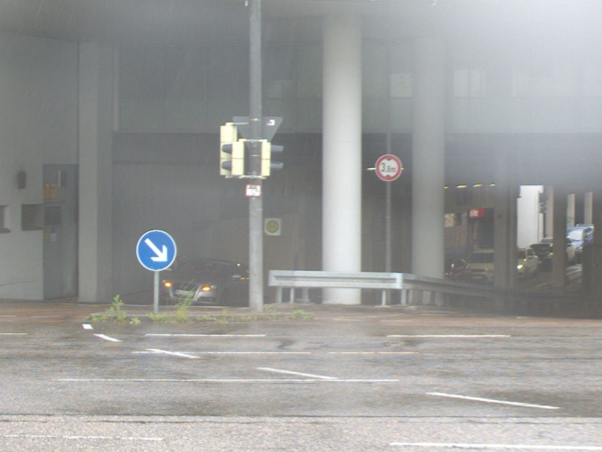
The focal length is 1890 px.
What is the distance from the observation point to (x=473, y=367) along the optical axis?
17.4 m

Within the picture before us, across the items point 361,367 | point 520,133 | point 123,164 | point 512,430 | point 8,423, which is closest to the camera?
point 512,430

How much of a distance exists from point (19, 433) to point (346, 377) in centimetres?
447

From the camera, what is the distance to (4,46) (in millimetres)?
43821

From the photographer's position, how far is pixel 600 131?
47648 millimetres

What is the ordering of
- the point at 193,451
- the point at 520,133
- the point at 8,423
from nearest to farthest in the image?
the point at 193,451 → the point at 8,423 → the point at 520,133

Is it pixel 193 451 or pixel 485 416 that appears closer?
pixel 193 451

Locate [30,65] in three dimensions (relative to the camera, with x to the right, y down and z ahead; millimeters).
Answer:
(-6444, -3798, 45120)

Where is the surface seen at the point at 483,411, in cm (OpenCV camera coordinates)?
(131, 132, 1351)

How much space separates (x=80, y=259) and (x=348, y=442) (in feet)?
120

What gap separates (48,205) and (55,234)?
785 millimetres

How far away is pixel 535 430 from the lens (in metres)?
12.4

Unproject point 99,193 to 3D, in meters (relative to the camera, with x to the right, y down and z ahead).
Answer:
(-5.18, -0.81, 48.64)

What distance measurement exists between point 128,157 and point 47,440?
3743 centimetres

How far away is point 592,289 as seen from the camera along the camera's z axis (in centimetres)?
6506

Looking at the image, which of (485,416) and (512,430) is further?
(485,416)

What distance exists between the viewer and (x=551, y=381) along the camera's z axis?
16.1 metres

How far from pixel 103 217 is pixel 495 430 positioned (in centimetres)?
3688

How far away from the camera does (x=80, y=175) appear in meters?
48.0

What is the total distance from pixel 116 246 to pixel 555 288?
50.8 ft

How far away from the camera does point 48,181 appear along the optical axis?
46.2m

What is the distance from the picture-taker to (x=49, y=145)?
46.2 m

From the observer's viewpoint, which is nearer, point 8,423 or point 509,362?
point 8,423
